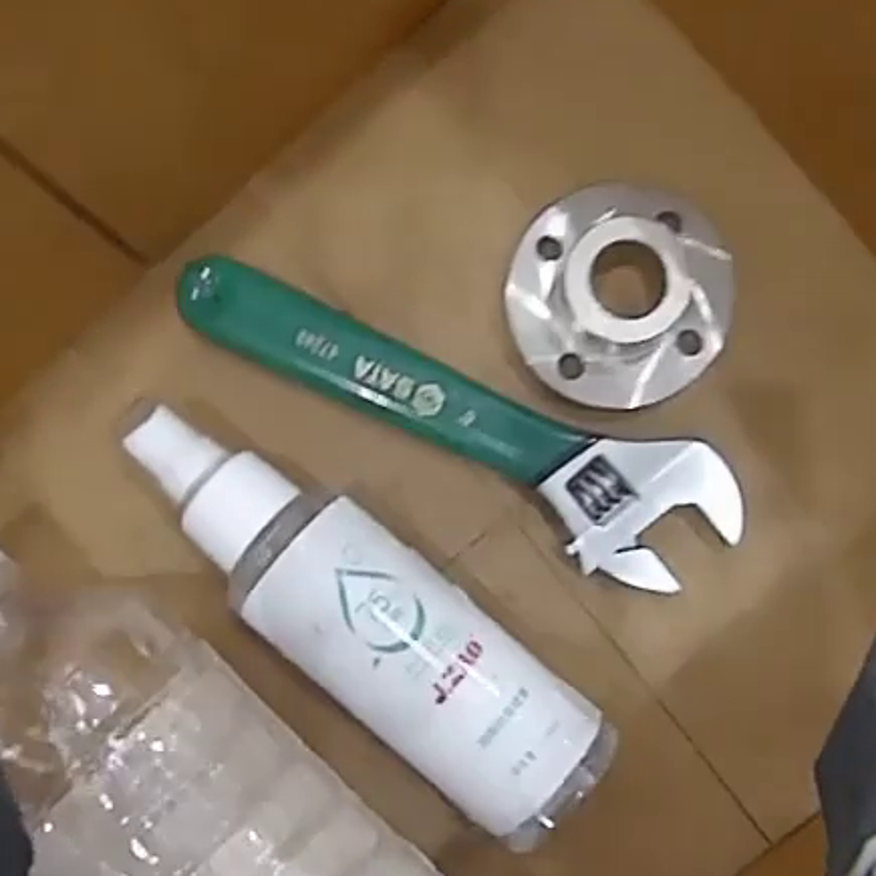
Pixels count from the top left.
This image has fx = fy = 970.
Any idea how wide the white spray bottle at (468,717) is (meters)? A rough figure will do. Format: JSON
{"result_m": 0.04}
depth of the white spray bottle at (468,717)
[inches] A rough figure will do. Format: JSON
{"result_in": 9}
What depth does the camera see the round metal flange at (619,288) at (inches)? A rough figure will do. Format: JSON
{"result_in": 10}
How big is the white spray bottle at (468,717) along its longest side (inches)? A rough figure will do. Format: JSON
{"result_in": 6}
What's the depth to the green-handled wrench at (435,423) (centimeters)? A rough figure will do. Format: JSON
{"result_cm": 24}
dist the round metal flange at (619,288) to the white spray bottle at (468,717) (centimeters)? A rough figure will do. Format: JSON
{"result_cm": 12}
